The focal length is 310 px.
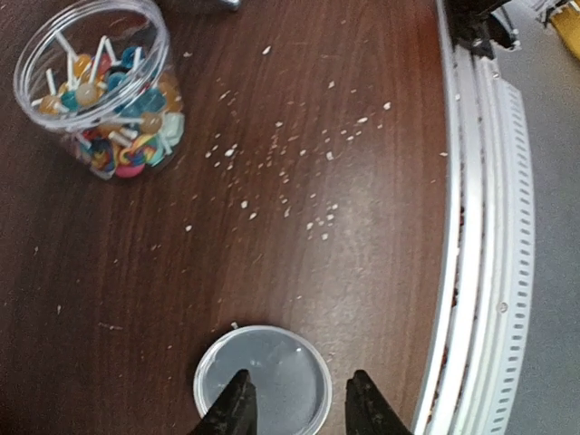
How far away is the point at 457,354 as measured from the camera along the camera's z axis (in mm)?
225

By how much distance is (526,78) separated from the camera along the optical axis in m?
0.319

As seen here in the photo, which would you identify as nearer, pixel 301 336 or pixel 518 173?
pixel 301 336

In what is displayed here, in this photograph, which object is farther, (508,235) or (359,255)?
(508,235)

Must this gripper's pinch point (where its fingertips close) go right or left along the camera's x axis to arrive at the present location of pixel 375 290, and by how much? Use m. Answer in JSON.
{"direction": "right", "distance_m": 0.056}

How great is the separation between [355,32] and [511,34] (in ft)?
1.004

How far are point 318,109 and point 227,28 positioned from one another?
0.116 metres

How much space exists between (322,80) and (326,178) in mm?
90

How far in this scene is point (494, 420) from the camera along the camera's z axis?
0.221 metres

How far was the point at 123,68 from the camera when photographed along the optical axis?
0.479 ft

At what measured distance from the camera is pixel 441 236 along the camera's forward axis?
23.9cm

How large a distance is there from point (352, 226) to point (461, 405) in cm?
19.6

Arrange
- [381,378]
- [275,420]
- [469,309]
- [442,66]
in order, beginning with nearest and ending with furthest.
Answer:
[275,420] → [381,378] → [469,309] → [442,66]

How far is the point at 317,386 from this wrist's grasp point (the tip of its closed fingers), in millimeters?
122

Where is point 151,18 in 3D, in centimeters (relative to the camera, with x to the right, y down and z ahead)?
(-7.7, -11.0, 12.2)

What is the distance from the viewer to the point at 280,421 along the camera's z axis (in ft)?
0.615

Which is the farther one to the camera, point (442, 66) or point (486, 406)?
point (442, 66)

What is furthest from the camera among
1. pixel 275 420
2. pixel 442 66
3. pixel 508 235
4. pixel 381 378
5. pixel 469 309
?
pixel 442 66

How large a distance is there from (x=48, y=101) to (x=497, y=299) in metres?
0.374

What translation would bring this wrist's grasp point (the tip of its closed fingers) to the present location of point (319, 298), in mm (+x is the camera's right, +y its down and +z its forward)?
(14, -3, 116)

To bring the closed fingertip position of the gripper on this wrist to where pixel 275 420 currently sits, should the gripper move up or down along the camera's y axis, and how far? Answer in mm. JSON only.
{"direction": "down", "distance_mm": 84}

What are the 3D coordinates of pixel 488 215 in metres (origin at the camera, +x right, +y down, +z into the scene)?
(0.183, -0.011, 0.254)

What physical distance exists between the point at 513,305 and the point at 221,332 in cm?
27.0

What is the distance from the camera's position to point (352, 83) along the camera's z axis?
246 millimetres

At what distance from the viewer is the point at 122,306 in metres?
0.179

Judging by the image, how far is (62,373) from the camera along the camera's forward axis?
0.159 meters

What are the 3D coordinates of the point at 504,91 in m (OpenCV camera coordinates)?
(0.257, -0.168, 0.296)
